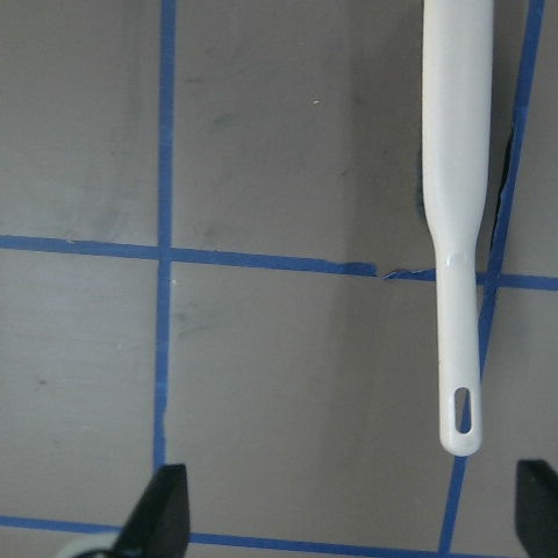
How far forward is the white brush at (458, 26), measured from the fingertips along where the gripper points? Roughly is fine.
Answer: About 16 centimeters along the axis.
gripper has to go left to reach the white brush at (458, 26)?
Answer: No.
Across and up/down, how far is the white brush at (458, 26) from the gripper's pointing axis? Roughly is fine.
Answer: It's 7 centimeters to the right and 18 centimeters up.
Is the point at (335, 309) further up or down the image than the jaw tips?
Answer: The point at (335, 309) is further up in the image.
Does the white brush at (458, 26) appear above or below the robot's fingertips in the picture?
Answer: In the picture, the white brush at (458, 26) is above the robot's fingertips.
